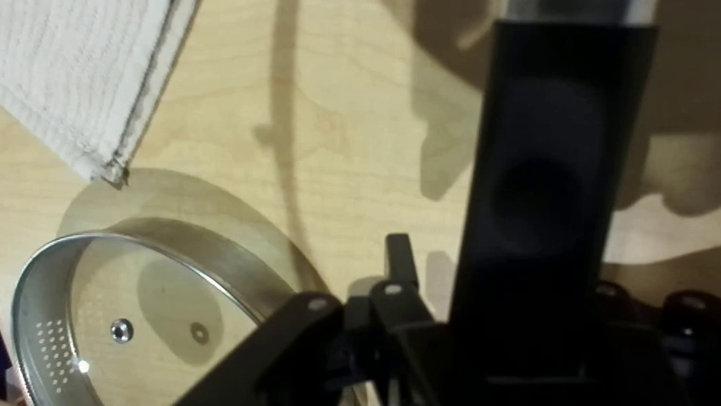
> Which of these is closer to the viewer: the handle at pixel [550, 170] or the surface at [715, 232]?
Checking the handle at pixel [550, 170] against the surface at [715, 232], the one with less depth is the handle at pixel [550, 170].
> depth from camera for the surface at [262, 80]
The distance between the camera and the surface at [262, 80] comes out to 20.5 cm.
> From the camera's point of view, is the surface at [80, 186] or the surface at [569, 169] farther away?
Of the surface at [569, 169] and the surface at [80, 186], the more remote from the camera is the surface at [80, 186].
> What's the depth to the surface at [224, 279]?
Measured from the camera, the surface at [224, 279] is 21.1 cm away.
